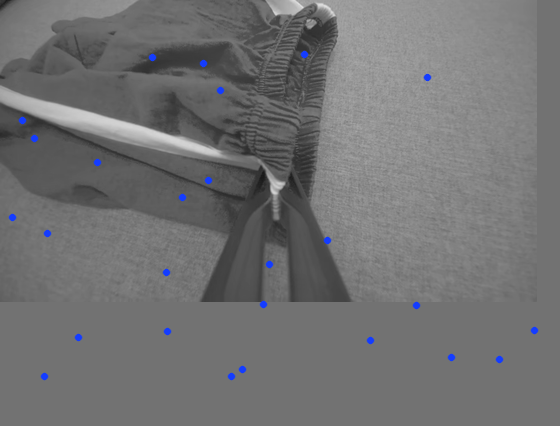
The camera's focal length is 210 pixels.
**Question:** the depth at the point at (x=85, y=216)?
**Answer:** 12 cm.

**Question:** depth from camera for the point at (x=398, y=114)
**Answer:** 15 cm.

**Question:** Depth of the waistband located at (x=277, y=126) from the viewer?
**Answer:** 9 cm.

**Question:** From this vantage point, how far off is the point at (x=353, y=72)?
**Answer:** 17 cm.

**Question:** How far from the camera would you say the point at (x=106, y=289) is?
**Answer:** 11 cm.

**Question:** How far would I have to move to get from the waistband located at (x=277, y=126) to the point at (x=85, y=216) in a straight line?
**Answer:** 13 cm.

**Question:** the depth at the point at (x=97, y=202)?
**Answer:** 13 cm.

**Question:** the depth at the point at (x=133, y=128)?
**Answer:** 11 cm.

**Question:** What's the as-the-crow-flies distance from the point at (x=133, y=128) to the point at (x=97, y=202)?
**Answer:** 6 cm.

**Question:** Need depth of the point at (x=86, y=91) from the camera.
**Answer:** 12 cm.

